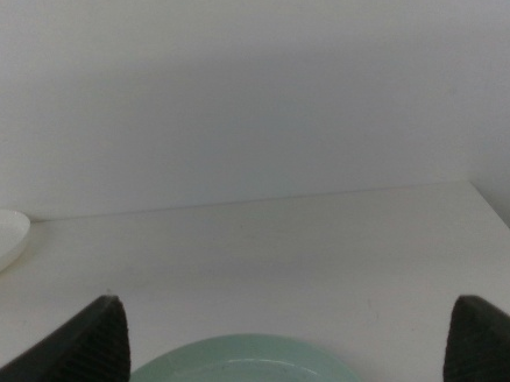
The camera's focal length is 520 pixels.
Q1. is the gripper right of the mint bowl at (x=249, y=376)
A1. yes

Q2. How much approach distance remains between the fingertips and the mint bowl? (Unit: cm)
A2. 20.9 centimetres

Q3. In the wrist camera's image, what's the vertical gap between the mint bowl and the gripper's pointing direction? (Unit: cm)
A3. down: 17.7 centimetres

